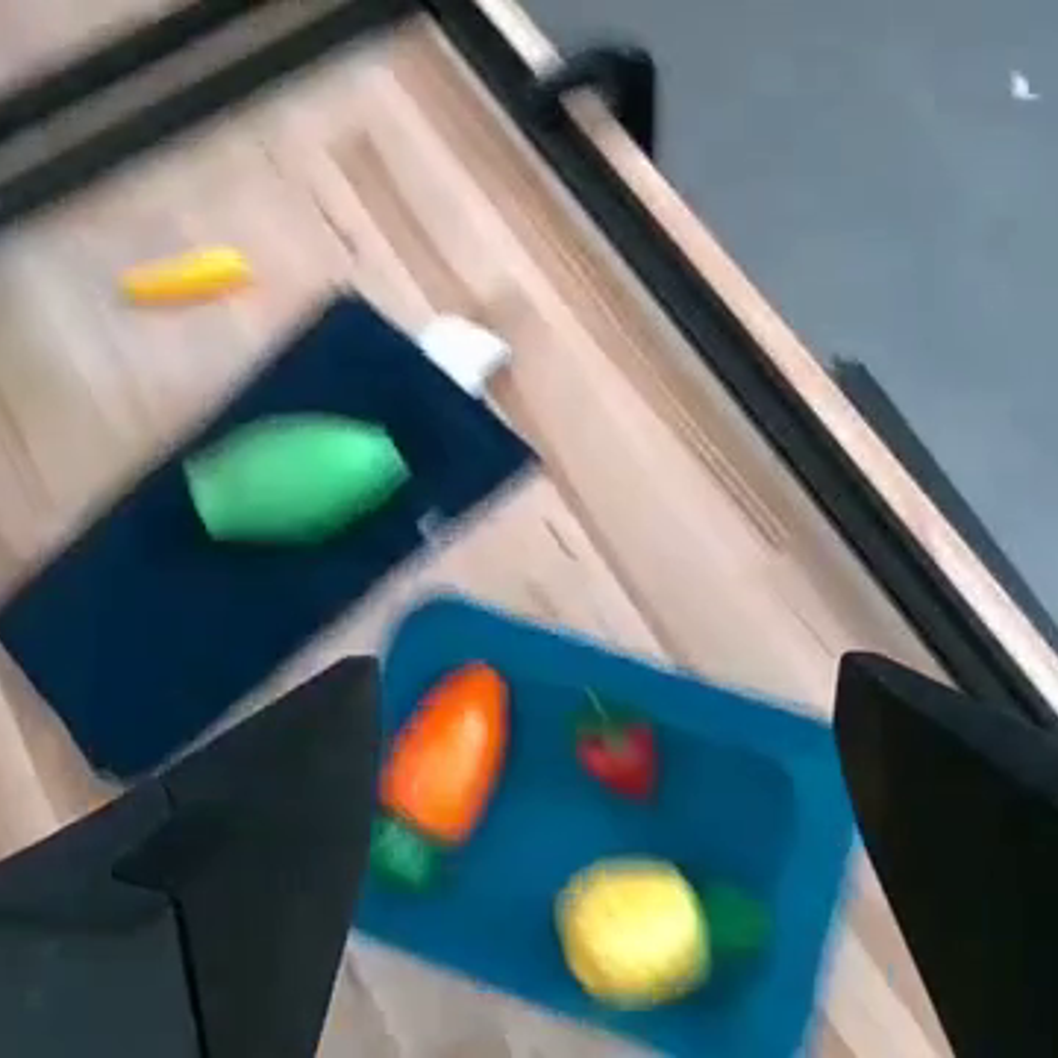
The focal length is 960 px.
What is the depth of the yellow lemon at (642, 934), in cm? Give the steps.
Actual size ~ 5.4 cm
Edges: (559, 934), (709, 934)
Size in the image = 709 - 559 = 150 px
Distance from the camera = focal length * actual size / size in the image = 960 * 5.4 / 150 = 34.6 cm
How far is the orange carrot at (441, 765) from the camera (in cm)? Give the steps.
Actual size ~ 7.1 cm
Edges: (414, 830), (484, 666)
Size in the image = sqrt((484 - 414)**2 + (830 - 666)**2) = 178 px
Distance from the camera = focal length * actual size / size in the image = 960 * 7.1 / 178 = 38.3 cm
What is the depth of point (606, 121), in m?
0.50
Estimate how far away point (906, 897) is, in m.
0.09
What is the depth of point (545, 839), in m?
0.40
